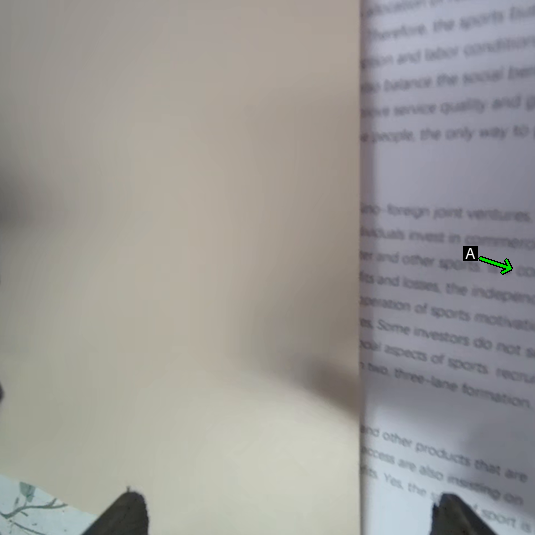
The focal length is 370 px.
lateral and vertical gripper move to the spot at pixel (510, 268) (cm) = 5.8 right, then 5.2 up
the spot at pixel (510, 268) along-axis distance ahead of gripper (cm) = 2.7
